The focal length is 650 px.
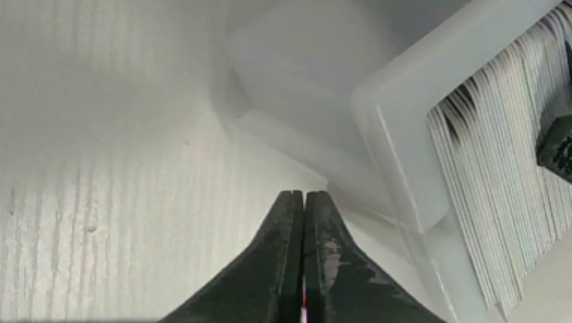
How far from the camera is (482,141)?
0.119 metres

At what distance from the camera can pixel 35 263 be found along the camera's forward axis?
0.530 ft

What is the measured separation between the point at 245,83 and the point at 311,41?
30 millimetres

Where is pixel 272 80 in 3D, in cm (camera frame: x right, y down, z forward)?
(-0.3, -2.0, 15.6)

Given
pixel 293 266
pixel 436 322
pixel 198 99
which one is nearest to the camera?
pixel 436 322

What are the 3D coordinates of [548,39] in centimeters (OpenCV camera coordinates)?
(5.1, -2.4, 12.3)

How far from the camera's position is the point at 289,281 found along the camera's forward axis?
0.092 m

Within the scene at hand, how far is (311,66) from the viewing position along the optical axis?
0.458ft

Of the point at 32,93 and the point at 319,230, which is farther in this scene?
the point at 32,93

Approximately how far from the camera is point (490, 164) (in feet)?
0.399

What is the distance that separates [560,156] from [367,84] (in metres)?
0.047

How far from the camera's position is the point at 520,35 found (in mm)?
117

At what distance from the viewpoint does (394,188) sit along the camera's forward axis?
0.374 feet

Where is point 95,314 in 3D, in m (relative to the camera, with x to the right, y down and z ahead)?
(-0.050, 0.040, 0.175)

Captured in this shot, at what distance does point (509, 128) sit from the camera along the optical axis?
12.3cm

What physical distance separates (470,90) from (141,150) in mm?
88

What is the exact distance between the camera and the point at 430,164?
0.113m

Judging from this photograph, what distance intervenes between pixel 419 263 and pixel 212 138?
2.95 inches

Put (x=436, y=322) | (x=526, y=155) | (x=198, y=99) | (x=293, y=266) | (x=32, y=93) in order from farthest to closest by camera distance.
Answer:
(x=198, y=99) → (x=32, y=93) → (x=526, y=155) → (x=293, y=266) → (x=436, y=322)

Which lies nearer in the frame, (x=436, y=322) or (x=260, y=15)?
(x=436, y=322)

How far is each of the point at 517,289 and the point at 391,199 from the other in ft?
0.136

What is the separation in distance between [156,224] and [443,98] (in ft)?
0.311

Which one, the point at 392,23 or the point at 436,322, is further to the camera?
the point at 392,23
